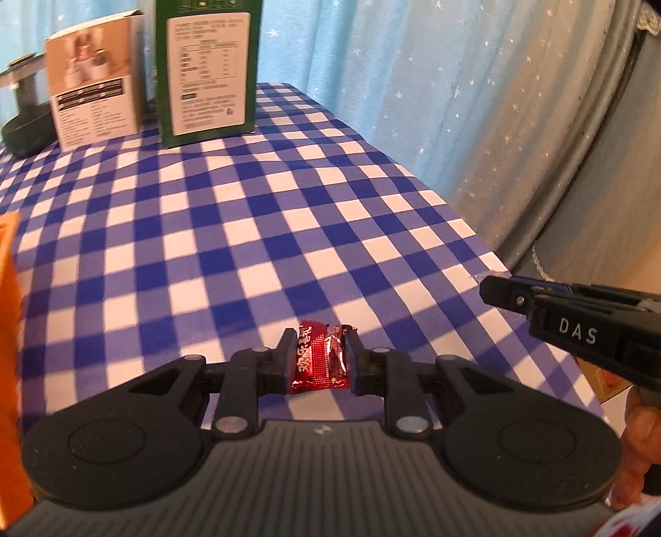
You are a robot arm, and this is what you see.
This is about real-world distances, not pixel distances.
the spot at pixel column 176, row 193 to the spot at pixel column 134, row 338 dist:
15.7 cm
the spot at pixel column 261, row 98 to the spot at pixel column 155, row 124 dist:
20.1 cm
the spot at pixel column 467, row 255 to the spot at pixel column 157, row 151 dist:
37.3 cm
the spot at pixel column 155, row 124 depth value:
38.0 cm
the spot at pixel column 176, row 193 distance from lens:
27.9 cm
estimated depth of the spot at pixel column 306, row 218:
28.4 cm
